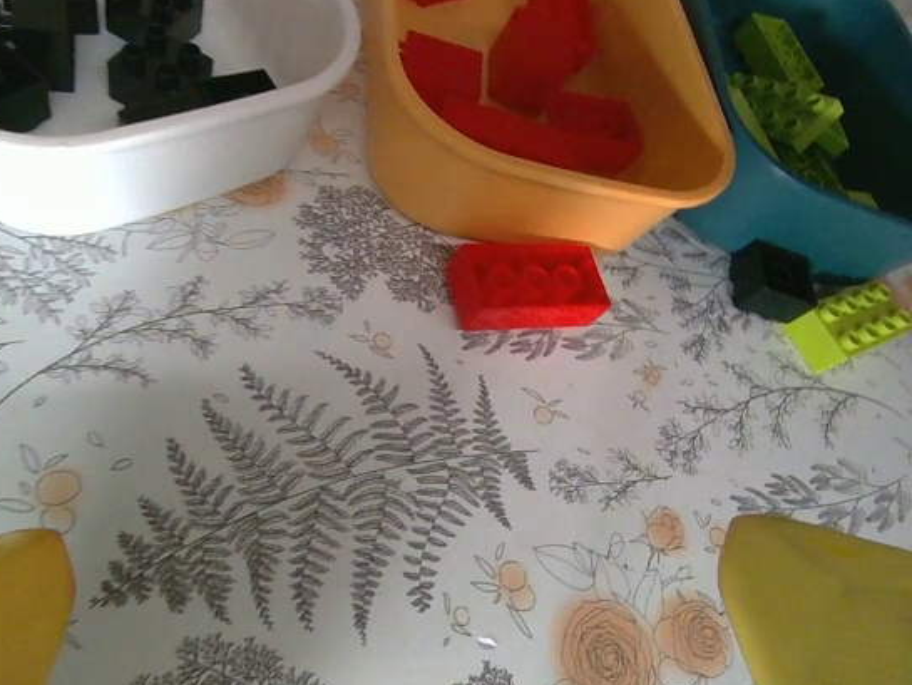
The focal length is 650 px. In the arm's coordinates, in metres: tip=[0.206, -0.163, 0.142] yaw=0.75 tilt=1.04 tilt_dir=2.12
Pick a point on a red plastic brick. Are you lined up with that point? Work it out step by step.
Red plastic brick: pixel (507, 287)
Spot straight below the gripper: (257, 641)
Offset right in the image: about 0.087 m
Offset up in the image: about 0.133 m
Image right, in the arm's axes = (cos(yaw), sin(yaw)) = (cos(0.75), sin(0.75)) = (0.732, 0.682)
Image up, in the arm's axes = (-sin(yaw), cos(yaw)) = (-0.682, 0.732)
Move = offset right * image right + offset up * image up = 0.087 * (0.732, 0.682) + 0.133 * (-0.682, 0.732) = (-0.027, 0.157) m
Goal = tip + move = (0.206, -0.163) + (-0.027, 0.157) = (0.179, -0.006) m
Distance to move = sqrt((-0.027)^2 + 0.157^2) = 0.159 m
Lined up (within 0.02 m)? 0.159 >= 0.02, so no
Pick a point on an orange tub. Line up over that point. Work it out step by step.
Orange tub: pixel (456, 186)
Spot straight below the gripper: (257, 641)
Offset right in the image: about 0.057 m
Offset up in the image: about 0.161 m
Image right, in the arm's axes = (cos(yaw), sin(yaw)) = (cos(0.75), sin(0.75)) = (0.732, 0.682)
Image up, in the arm's axes = (-sin(yaw), cos(yaw)) = (-0.682, 0.732)
Move = offset right * image right + offset up * image up = 0.057 * (0.732, 0.682) + 0.161 * (-0.682, 0.732) = (-0.068, 0.157) m
Goal = tip + move = (0.206, -0.163) + (-0.068, 0.157) = (0.138, -0.006) m
Distance to move = sqrt((-0.068)^2 + 0.157^2) = 0.171 m
Already lined up (within 0.02 m)? 0.171 >= 0.02, so no
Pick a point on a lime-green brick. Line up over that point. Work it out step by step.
Lime-green brick: pixel (857, 320)
Spot straight below the gripper: (257, 641)
Offset right in the image: about 0.286 m
Offset up in the image: about 0.150 m
Image right, in the arm's axes = (cos(yaw), sin(yaw)) = (cos(0.75), sin(0.75)) = (0.732, 0.682)
Image up, in the arm's axes = (-sin(yaw), cos(yaw)) = (-0.682, 0.732)
Move = offset right * image right + offset up * image up = 0.286 * (0.732, 0.682) + 0.150 * (-0.682, 0.732) = (0.107, 0.305) m
Goal = tip + move = (0.206, -0.163) + (0.107, 0.305) = (0.313, 0.142) m
Distance to move = sqrt(0.107^2 + 0.305^2) = 0.323 m
Already lined up (within 0.02 m)? 0.323 >= 0.02, so no
